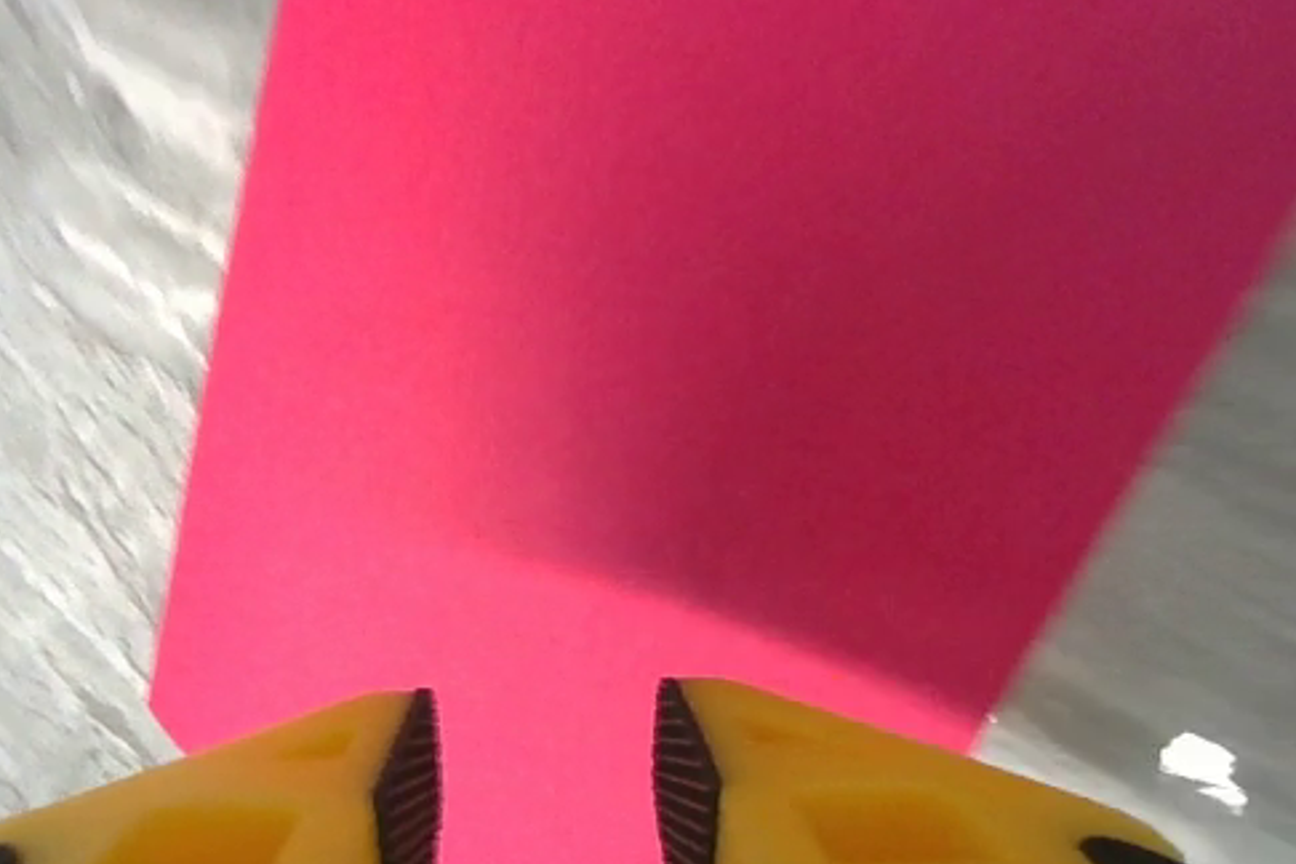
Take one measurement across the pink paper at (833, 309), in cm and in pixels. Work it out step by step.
Real size ≈ 10.0 cm
Endpoints: (244, 195), (1197, 380)
Size in the image = √((1197 - 244)² + (380 - 195)²) = 971 px
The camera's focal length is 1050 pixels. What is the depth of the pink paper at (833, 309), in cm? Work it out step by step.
Depth = focal length × real size / size in the image = 1050 × 10.0 / 971 = 10.8 cm
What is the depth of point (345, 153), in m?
0.12
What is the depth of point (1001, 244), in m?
0.09
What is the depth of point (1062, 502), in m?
0.09
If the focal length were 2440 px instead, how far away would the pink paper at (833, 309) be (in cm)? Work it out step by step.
Depth = focal length × real size / size in the image = 2440 × 10.0 / 971 = 25.1 cm
